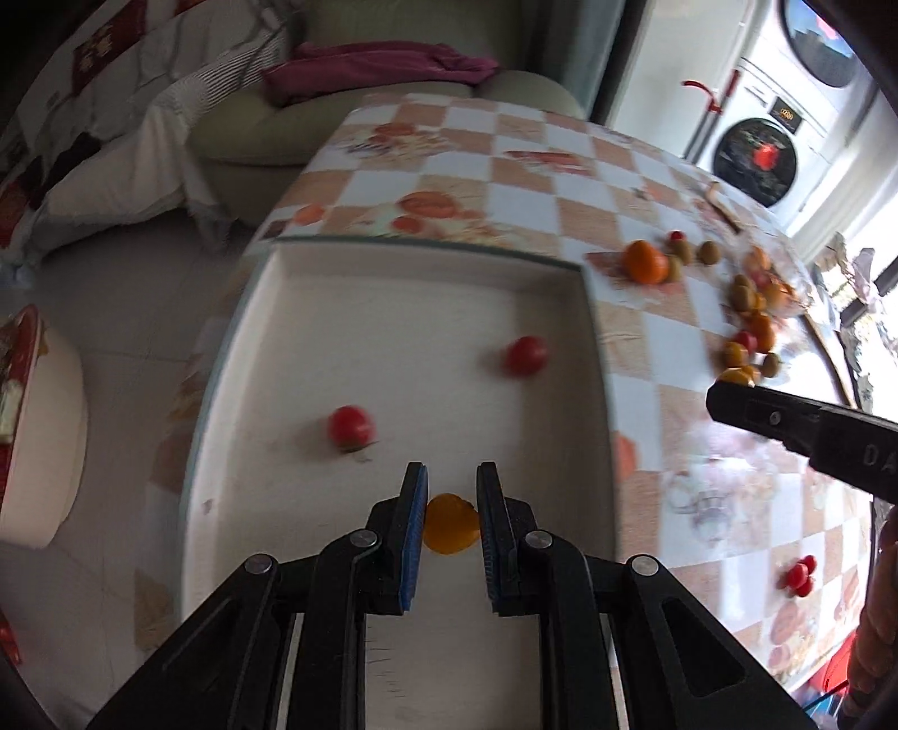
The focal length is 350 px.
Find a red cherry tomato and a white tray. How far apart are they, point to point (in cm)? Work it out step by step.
Red cherry tomato: at (528, 353), depth ≈ 19.4 cm
White tray: at (397, 331), depth ≈ 21.1 cm
Gap across the image ≈ 7.9 cm
Depth gap = 21.1 − 19.4 = 1.7 cm
Straight-line distance = √(gap across the image² + depth gap²) = √(7.9² + 1.7²) = 8.1 cm
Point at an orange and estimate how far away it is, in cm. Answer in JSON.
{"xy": [450, 518], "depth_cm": 10.9}
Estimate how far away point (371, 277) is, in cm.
22.7
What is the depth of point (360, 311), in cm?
21.5
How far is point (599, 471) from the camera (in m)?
0.175
